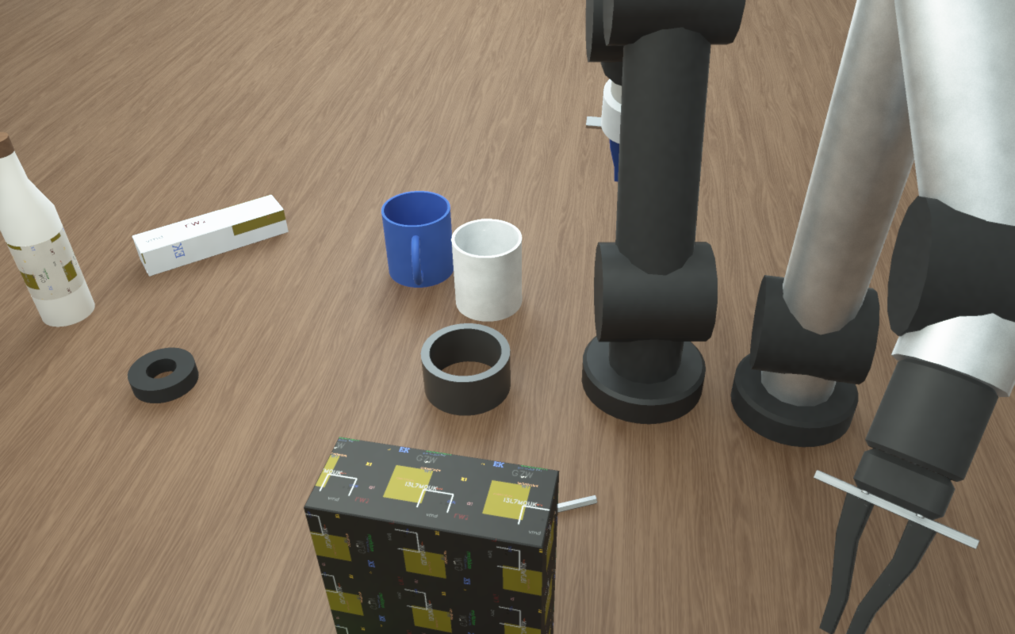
Does the spot at pixel x=74, y=235 fall at a range of less than 25 inches from the camera? (Y/N)
=> N
Determine whether the spot at pixel x=201, y=48 or the mug at x=488, y=276 is closer to the camera.
=> the mug at x=488, y=276
camera to the box at x=210, y=234 distance pls
Report lengths in inches.
=> 42.6 inches
When you look at this photo, can you tell me which of the two, the spot at pixel x=596, y=413 or the spot at pixel x=193, y=79, is positioned farther away from the camera that took it?
=> the spot at pixel x=193, y=79
How much further away from here is the spot at pixel x=231, y=227 than the spot at pixel x=626, y=292? Report lengths in inches.
=> 12.6 inches
Give the 3D distance separating the spot at pixel x=231, y=227 and the mug at x=488, y=276. Report lengths in inches.
=> 15.0 inches
